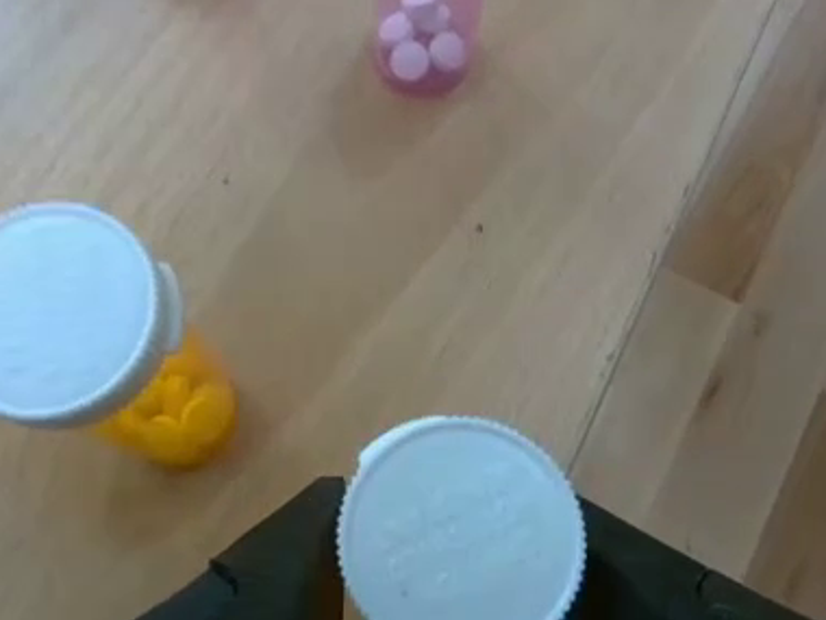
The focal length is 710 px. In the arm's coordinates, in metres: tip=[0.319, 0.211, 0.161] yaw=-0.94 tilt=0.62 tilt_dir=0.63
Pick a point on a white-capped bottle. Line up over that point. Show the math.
White-capped bottle: at (459, 536)
Going straight down, the gripper lands at: (448, 513)
Error right in the image ~ -0.002 m
Error up in the image ~ -0.006 m
Image right, in the arm's axes = (cos(yaw), sin(yaw)) = (cos(-0.94), sin(-0.94)) = (0.590, -0.808)
Image up, in the arm's axes = (-sin(yaw), cos(yaw)) = (0.808, 0.590)
Move = error right * image right + error up * image up = -0.002 * (0.590, -0.808) + (-0.006) * (0.808, 0.590) = (-0.006, -0.002) m
Goal = tip + move = (0.319, 0.211) + (-0.006, -0.002) = (0.313, 0.209) m
Length of the move = sqrt((-0.006)**2 + (-0.002)**2) = 0.006 m
Lined up already (within 0.02 m)? 0.006 < 0.02, so yes
